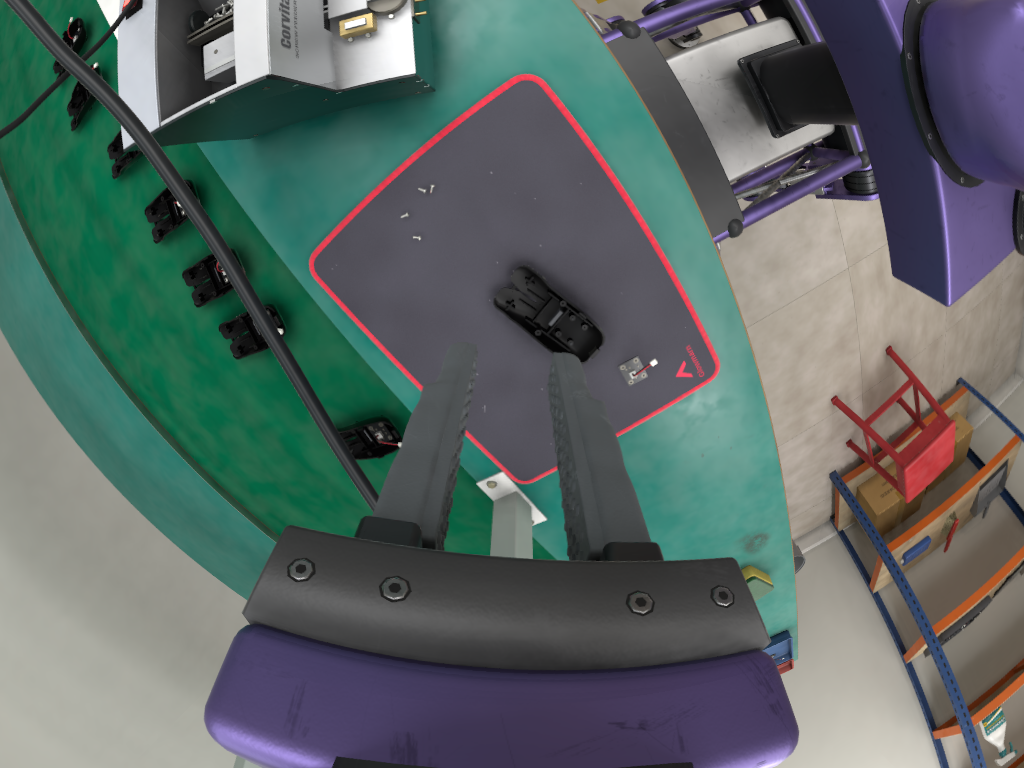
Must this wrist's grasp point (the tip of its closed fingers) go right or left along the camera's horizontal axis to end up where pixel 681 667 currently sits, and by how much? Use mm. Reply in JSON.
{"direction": "right", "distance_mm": 23}

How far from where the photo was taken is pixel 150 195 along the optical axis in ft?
0.948

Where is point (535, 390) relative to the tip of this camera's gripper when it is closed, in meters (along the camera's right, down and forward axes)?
(0.022, 0.014, 0.223)

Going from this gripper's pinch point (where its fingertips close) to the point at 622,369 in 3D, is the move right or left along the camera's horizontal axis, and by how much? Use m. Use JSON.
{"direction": "right", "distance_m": 0.104}

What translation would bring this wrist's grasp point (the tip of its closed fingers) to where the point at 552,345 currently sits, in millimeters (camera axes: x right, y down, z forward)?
(35, -26, 184)

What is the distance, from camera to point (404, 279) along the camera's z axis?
0.336 metres

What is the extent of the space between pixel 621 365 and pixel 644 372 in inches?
0.99

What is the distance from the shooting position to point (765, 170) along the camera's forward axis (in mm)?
556

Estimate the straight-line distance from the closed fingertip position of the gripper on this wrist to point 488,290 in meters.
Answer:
0.188

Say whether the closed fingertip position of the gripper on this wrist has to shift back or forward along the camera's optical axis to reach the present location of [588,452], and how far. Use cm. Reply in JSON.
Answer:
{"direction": "back", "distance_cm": 6.3}

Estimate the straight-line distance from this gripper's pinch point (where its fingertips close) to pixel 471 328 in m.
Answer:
0.199

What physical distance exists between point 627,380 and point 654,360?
44 millimetres

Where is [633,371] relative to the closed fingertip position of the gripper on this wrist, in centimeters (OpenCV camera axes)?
(11.4, -0.4, 20.4)

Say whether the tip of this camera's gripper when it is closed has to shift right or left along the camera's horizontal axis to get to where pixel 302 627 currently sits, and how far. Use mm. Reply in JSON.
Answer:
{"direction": "left", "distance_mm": 29}

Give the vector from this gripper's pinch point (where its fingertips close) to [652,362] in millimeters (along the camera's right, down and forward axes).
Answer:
(123, -12, 177)

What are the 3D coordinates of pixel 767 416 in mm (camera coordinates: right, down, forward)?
(295, 38, 408)

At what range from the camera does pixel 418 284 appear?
0.338m

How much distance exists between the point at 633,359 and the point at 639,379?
0.024 m

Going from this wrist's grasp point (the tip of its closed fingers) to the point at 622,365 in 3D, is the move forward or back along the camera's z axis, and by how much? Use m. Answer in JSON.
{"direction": "forward", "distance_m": 0.206}

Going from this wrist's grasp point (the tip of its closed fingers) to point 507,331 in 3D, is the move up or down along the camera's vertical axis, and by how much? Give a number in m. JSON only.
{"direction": "up", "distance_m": 0.039}
